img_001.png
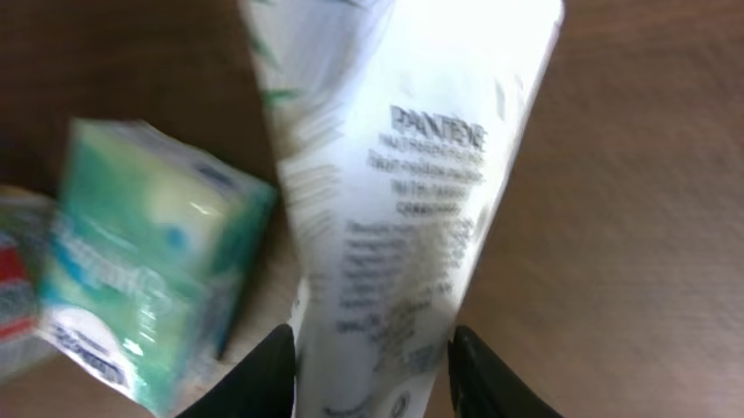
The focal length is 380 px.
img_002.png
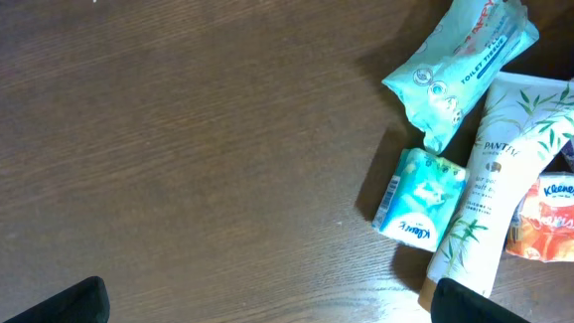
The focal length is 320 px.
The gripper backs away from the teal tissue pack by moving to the left.
